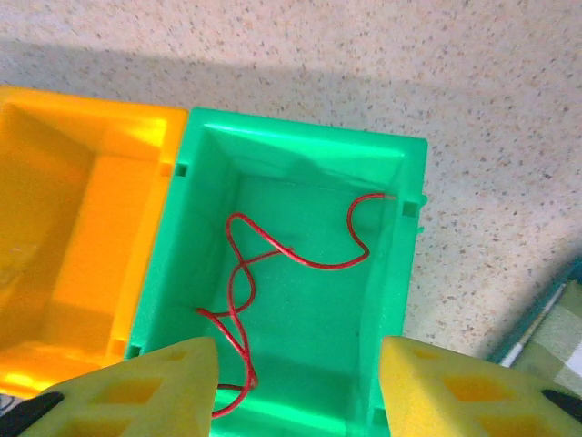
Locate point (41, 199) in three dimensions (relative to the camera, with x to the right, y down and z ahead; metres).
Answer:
(-0.166, -0.015, 0.233)

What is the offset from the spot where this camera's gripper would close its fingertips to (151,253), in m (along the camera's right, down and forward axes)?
(-0.070, -0.019, 0.079)

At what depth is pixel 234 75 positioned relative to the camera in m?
0.28

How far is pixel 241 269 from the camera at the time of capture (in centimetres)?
24.1

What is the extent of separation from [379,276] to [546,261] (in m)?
0.12

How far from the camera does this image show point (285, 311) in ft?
0.76

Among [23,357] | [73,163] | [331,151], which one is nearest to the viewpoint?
[331,151]

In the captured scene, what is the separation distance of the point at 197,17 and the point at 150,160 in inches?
5.14

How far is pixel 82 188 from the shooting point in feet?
0.87

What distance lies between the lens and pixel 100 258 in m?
0.26

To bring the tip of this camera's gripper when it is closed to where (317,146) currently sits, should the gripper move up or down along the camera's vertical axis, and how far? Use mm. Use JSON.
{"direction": "up", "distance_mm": 72}

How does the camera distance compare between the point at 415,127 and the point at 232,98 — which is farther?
the point at 232,98

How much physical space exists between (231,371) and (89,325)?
10.7cm

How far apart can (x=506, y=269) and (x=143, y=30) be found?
33.1cm

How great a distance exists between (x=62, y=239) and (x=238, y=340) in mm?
148

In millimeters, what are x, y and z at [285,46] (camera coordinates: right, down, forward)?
(-5, -136, 275)

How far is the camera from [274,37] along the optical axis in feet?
0.91

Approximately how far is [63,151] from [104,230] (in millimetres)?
61

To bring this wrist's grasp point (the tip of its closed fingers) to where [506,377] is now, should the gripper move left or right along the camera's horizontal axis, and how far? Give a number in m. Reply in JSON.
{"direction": "right", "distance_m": 0.039}

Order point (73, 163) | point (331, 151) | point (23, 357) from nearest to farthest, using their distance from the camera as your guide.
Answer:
point (331, 151), point (23, 357), point (73, 163)

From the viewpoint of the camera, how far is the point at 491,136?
0.24 meters

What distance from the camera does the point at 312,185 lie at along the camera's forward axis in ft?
0.79

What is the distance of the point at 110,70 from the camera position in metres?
0.29

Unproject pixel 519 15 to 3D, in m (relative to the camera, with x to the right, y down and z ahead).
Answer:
(0.164, -0.150, 0.255)

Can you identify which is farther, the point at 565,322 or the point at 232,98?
the point at 232,98

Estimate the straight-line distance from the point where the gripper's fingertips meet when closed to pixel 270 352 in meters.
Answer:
0.14

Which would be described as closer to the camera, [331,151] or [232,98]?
[331,151]
